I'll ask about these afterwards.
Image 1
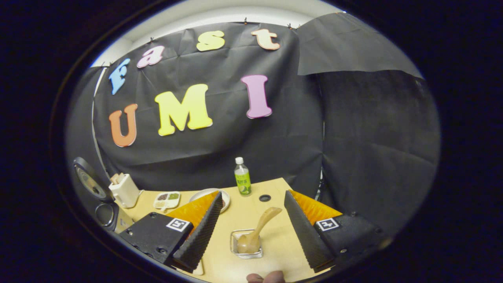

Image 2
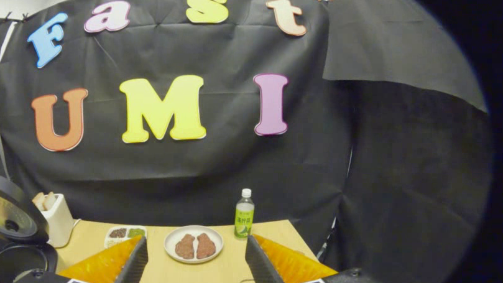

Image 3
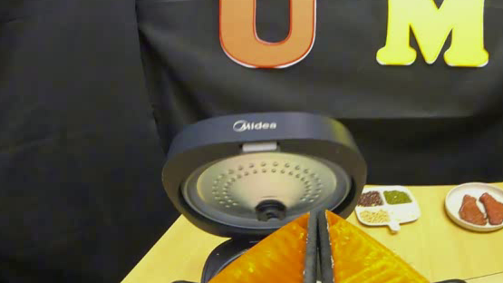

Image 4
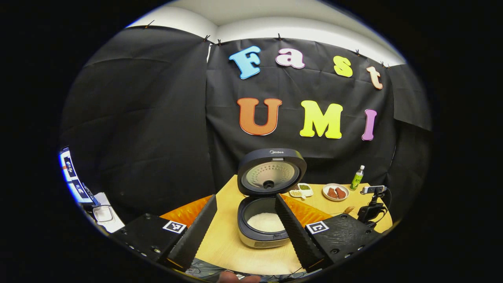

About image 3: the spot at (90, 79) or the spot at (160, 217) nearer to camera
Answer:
spot at (90, 79)
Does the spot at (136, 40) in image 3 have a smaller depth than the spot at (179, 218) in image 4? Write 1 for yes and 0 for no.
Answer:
0
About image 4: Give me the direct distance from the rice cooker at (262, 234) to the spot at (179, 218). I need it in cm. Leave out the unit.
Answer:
30.3
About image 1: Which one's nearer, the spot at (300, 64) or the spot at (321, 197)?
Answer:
spot at (300, 64)
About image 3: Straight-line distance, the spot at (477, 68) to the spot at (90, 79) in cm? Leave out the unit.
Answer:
110.0
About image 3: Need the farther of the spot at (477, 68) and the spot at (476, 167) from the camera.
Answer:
spot at (476, 167)
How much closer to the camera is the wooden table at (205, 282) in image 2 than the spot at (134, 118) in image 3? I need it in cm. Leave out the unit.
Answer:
45.1
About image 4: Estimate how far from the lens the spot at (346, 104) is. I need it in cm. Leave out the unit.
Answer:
69.3
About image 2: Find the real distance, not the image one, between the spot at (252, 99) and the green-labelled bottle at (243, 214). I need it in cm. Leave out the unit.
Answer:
53.6
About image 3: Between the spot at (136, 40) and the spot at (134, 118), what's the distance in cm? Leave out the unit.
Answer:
27.2
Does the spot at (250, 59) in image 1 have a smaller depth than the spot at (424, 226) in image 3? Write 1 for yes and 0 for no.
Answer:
0
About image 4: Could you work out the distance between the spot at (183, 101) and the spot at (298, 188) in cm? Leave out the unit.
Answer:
98.8
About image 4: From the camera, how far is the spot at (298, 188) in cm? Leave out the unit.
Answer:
69.1
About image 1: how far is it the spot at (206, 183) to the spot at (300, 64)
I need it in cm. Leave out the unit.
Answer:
112.2
